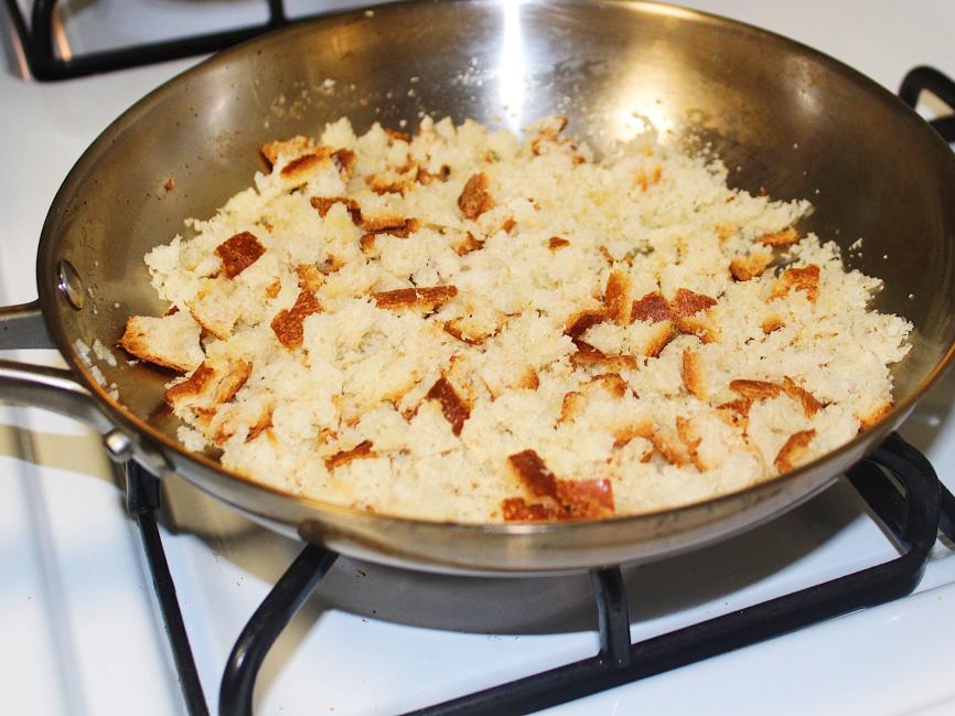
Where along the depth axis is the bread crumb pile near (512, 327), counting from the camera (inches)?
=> Approximately 22.6 in
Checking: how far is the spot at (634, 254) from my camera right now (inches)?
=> Approximately 24.5 in
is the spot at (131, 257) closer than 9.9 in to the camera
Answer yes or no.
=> No
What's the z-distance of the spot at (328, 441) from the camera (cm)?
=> Approximately 53.4 cm
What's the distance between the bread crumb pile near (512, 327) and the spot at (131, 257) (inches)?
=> Approximately 5.3 in
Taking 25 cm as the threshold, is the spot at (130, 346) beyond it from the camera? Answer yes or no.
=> Yes
